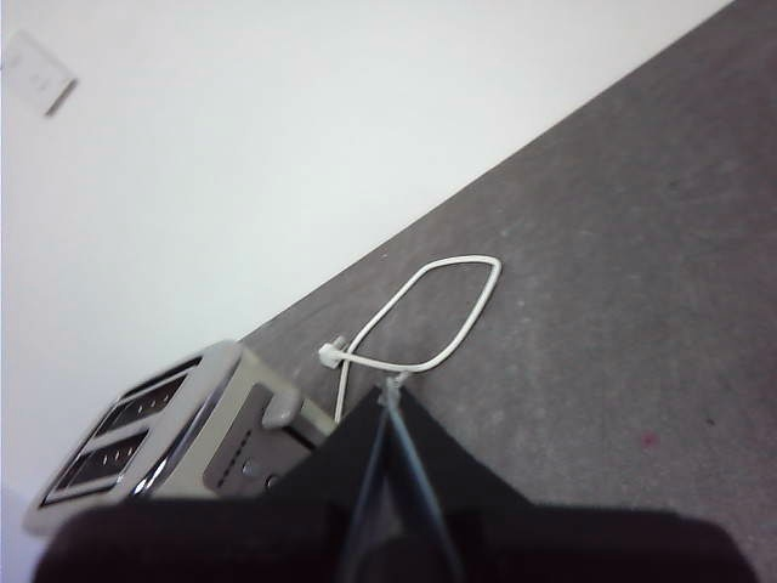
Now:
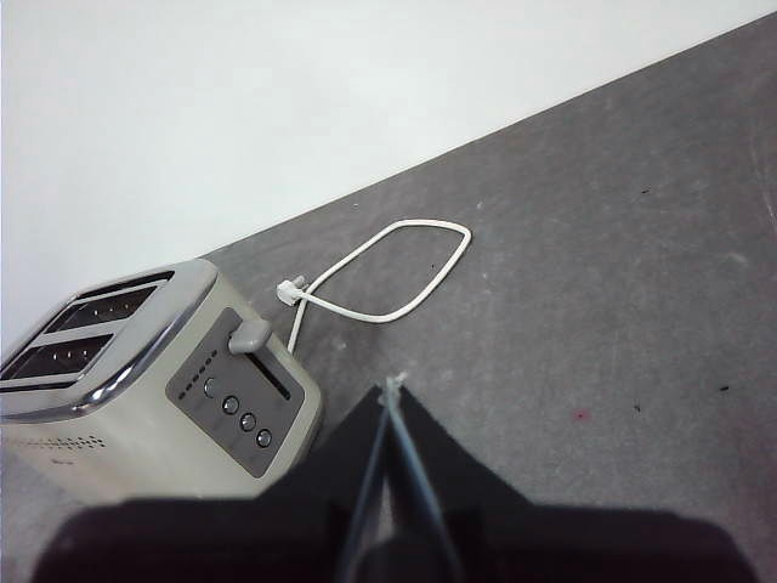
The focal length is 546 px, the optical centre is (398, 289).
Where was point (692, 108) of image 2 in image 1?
[707, 90]
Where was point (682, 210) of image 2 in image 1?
[718, 196]
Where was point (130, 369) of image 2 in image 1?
[165, 463]
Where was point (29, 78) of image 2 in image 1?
[64, 197]
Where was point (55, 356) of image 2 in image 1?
[105, 459]
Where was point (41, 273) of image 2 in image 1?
[104, 377]
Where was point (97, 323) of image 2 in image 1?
[138, 420]
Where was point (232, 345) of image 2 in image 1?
[265, 421]
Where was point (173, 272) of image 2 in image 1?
[200, 358]
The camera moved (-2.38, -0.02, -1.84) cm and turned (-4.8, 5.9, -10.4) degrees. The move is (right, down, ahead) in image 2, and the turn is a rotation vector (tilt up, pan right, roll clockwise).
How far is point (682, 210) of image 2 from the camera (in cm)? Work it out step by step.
Same point in image 1: (718, 196)
Lens distortion: small
Without the rotation = (718, 196) rotated by (4.8, -5.9, 10.4) degrees = (665, 207)
Parallax in x = 665 − 682 = -17 px
Pixels from centre = 665 − 398 = 267 px
Depth = (focal length × move right − pixels from centre × move ahead) / parallax = (546 × (-2.38) − 267 × (-1.84)) / (-17) = (-1299.48 − (-491.28)) / (-17) = -808.2 / (-17) = 47.5 cm
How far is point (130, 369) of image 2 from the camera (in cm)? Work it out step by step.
Same point in image 1: (165, 463)
Lens distortion: small
Without the rotation = (165, 463) rotated by (4.8, -5.9, 10.4) degrees = (76, 371)
Parallax in x = 76 − 130 = -54 px
Pixels from centre = 76 − 398 = -322 px
Depth = (focal length × move right − pixels from centre × move ahead) / parallax = (546 × (-2.38) − (-322) × (-1.84)) / (-54) = (-1299.48 − 592.48) / (-54) = -1891.96 / (-54) = 35.0 cm
